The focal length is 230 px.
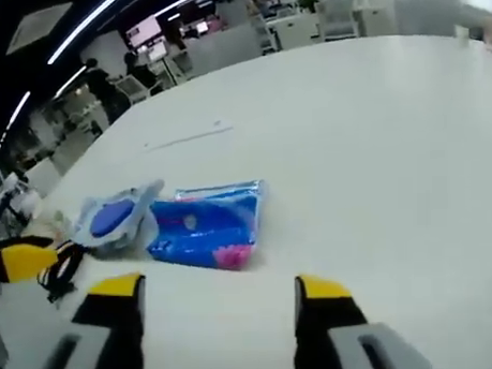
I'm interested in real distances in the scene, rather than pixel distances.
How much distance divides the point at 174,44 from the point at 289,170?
2426 mm

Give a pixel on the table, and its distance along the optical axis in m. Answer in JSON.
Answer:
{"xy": [380, 133], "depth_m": 0.270}

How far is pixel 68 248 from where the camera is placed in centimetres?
30.2

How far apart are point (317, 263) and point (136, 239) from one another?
23.4 cm

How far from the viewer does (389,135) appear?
25.9 centimetres

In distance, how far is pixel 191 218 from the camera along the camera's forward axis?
0.249 meters

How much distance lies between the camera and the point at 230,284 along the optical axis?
0.633ft

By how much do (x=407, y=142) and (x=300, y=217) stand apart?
7.22 inches

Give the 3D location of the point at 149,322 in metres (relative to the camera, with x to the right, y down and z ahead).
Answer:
(-0.092, 0.141, 0.180)

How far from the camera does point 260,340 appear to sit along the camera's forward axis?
0.146 meters

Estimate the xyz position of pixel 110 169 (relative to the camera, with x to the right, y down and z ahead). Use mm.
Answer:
(-356, -40, 512)

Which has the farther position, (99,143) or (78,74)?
(78,74)

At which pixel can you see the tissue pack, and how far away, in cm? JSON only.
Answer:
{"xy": [213, 225], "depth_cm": 23.8}

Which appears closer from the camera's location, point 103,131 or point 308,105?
point 308,105

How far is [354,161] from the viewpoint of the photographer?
0.252 m

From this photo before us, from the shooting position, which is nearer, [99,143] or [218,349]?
[218,349]

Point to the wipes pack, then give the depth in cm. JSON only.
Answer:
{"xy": [117, 221], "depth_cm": 28.8}

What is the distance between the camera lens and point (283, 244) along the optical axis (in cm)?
20.8

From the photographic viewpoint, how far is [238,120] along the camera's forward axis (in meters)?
0.437

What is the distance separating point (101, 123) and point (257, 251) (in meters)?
4.826
